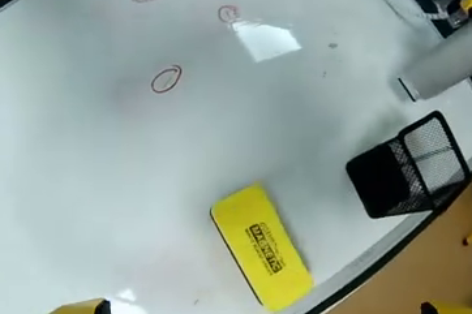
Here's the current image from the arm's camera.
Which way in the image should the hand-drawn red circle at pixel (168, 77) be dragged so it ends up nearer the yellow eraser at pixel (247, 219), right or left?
right
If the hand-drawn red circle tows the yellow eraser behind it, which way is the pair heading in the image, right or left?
left
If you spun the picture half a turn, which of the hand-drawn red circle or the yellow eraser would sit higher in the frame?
the yellow eraser
